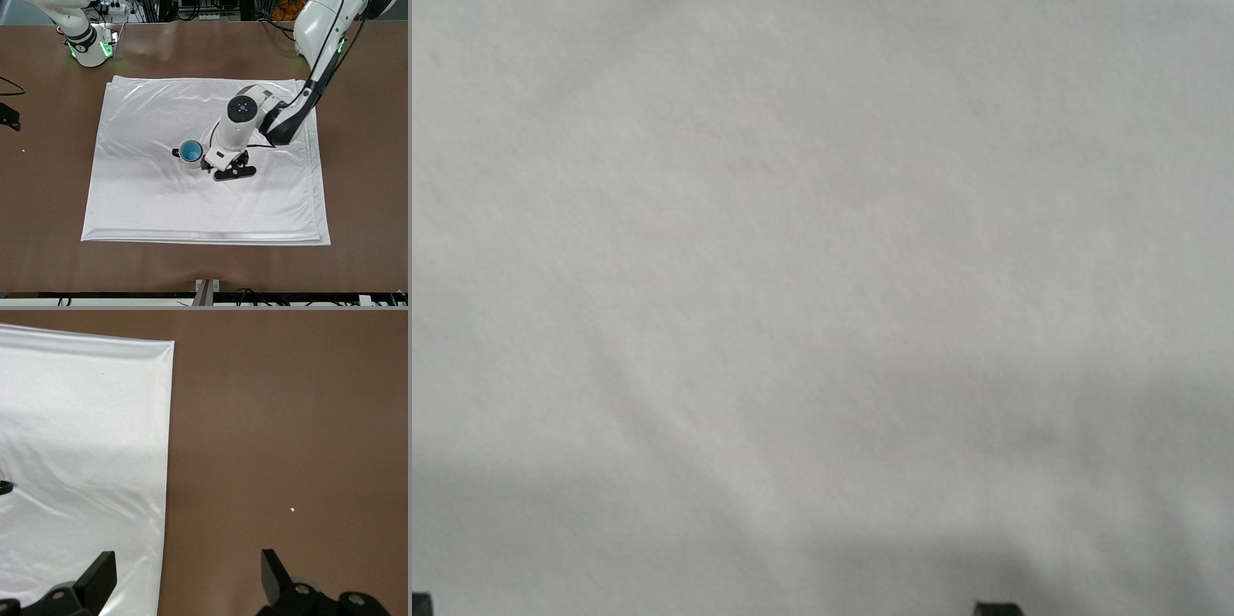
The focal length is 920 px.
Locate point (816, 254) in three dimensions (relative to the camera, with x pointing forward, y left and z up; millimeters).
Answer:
(289, 2, 17)

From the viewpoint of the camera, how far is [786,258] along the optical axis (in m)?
0.29

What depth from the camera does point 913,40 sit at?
0.956 feet

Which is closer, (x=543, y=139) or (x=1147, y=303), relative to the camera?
(x=543, y=139)

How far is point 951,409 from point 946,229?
58 mm

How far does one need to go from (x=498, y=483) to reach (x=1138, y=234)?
0.719 ft

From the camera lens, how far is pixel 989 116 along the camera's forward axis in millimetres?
297

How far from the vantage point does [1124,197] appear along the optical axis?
12.03 inches

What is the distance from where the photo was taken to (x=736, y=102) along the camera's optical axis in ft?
0.93

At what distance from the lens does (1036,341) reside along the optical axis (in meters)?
0.30

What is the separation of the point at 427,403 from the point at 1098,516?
0.22 m

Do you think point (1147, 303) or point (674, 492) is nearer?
point (674, 492)

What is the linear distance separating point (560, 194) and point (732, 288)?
60 millimetres

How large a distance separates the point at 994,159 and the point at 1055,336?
61mm

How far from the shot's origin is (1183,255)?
1.017 ft

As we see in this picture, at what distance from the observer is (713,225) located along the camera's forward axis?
0.28 m

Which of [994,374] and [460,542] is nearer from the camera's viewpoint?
[460,542]

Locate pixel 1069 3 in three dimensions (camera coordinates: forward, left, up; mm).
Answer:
(300, -79, 99)

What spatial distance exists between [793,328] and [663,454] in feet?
0.18

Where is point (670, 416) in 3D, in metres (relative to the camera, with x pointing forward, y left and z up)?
(0.283, 0.048, -0.034)

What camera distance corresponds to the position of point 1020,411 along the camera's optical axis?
30.3 centimetres
